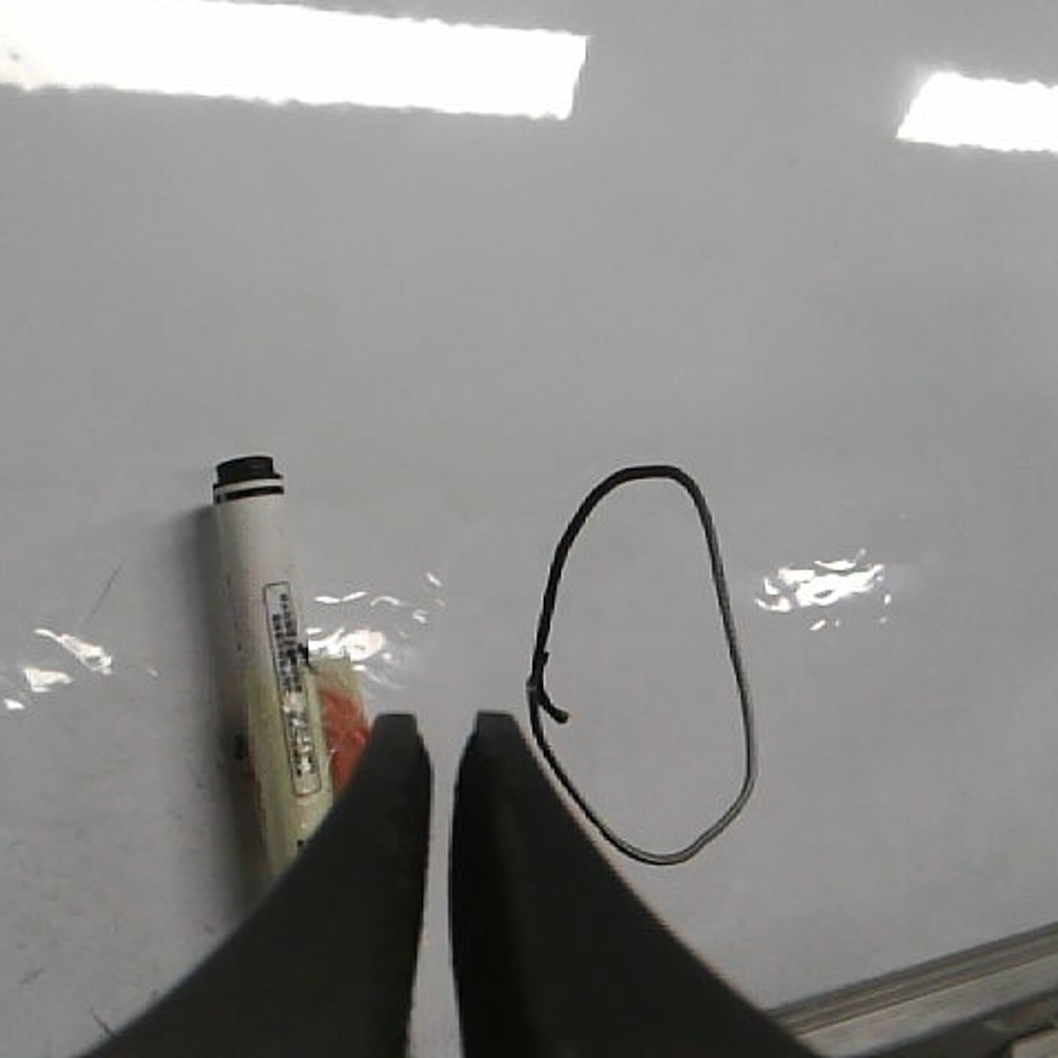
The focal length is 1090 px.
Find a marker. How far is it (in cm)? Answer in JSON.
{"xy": [278, 702], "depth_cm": 23.2}
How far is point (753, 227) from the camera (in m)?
0.323
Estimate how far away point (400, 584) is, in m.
0.266
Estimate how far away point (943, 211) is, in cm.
35.6
